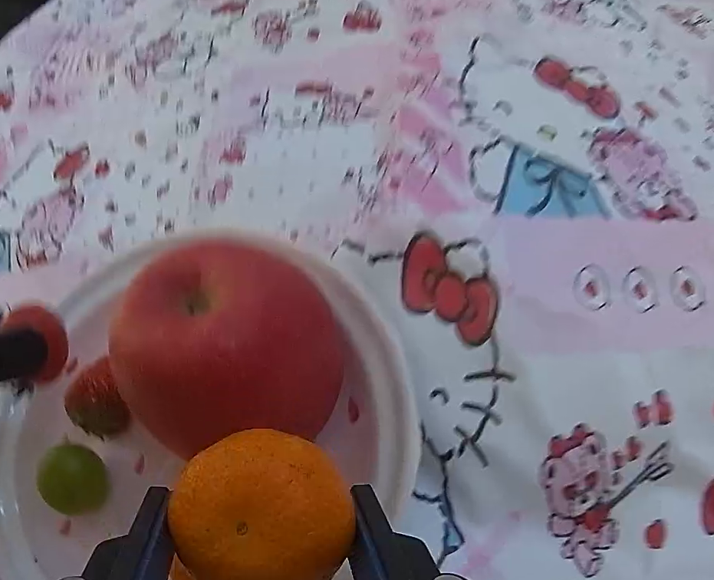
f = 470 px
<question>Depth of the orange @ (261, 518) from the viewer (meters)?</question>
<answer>0.085</answer>
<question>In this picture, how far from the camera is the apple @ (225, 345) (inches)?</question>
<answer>5.1</answer>
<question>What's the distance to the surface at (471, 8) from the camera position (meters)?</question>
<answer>0.282</answer>
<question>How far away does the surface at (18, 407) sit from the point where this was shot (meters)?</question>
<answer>0.182</answer>
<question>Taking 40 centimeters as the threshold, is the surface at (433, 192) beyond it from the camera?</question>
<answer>No.</answer>
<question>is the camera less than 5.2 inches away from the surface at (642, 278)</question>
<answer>No.</answer>
